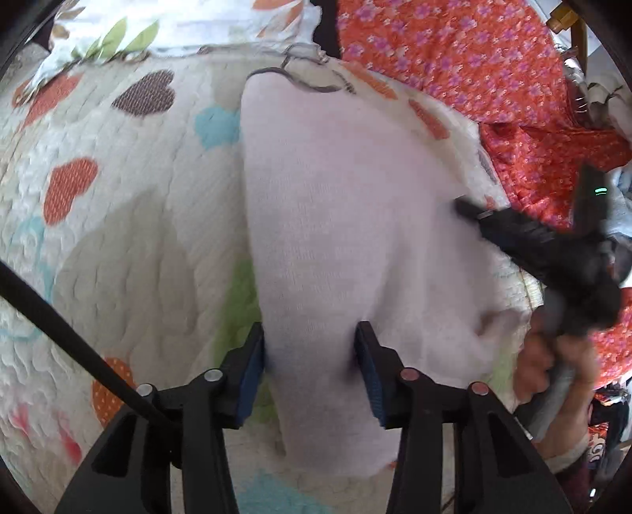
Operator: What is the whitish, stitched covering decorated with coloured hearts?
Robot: A quilt or bedspread
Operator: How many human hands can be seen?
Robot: One hand
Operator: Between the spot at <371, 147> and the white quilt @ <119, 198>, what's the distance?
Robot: Around 20.4 cm.
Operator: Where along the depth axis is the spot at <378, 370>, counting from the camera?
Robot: Around 8.1 cm.
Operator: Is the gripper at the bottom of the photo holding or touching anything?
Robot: Its jaws are open over the pale pink fabric and are not clamped shut on it.
